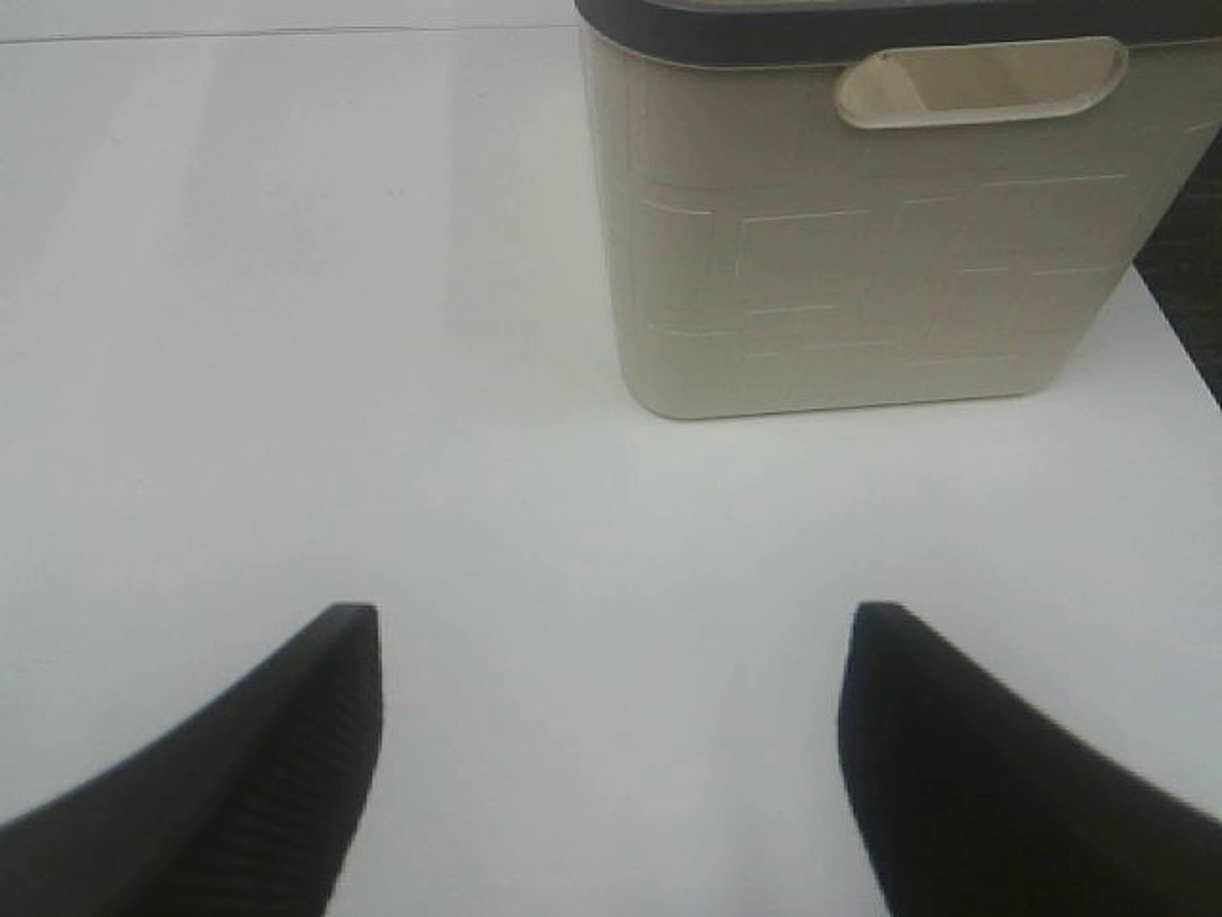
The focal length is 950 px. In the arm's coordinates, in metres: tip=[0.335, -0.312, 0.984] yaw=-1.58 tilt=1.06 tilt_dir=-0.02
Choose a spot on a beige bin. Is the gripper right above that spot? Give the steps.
Beige bin: pixel (858, 247)
Where the gripper would land: below the image
Error right in the image ≈ 0.100 m
Error up in the image ≈ 0.229 m
Image right, in the arm's axes = (cos(yaw), sin(yaw)) = (cos(-1.58), sin(-1.58)) = (-0.009, -1.000)
Image up, in the arm's axes = (-sin(yaw), cos(yaw)) = (1.000, -0.009)
Move = error right × image right + error up × image up = 0.100 × (-0.009, -1.000) + 0.229 × (1.000, -0.009) = (0.228, -0.102) m
Goal = tip + move = (0.335, -0.312) + (0.228, -0.102) = (0.563, -0.414) m
Length of the move = √(0.228² + (-0.102)²) = 0.250 m
Lined up (within 0.02 m)? 0.250 ≥ 0.02, so no
